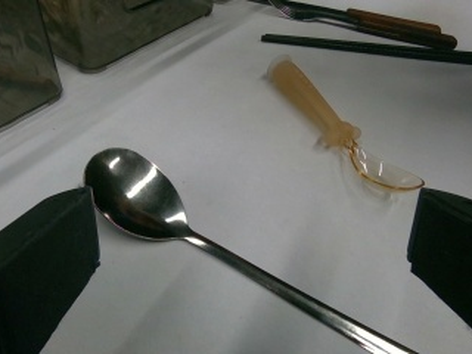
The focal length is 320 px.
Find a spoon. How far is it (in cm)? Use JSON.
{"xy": [379, 173], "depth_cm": 19.2}
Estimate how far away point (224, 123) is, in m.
0.202
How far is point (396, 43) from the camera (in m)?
0.314
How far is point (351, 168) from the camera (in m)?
0.191
